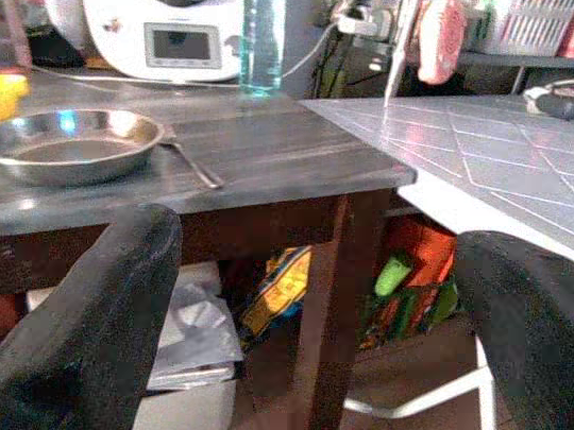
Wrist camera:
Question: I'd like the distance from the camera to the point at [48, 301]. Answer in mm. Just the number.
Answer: 66

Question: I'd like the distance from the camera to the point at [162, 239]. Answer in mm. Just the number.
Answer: 86

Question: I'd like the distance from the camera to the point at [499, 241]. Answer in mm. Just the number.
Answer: 89

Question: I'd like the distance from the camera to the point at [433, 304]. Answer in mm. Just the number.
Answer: 1079

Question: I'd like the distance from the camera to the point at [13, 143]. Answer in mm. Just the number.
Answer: 388

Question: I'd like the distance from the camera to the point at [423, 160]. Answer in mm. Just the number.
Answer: 501

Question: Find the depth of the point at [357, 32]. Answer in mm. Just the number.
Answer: 812

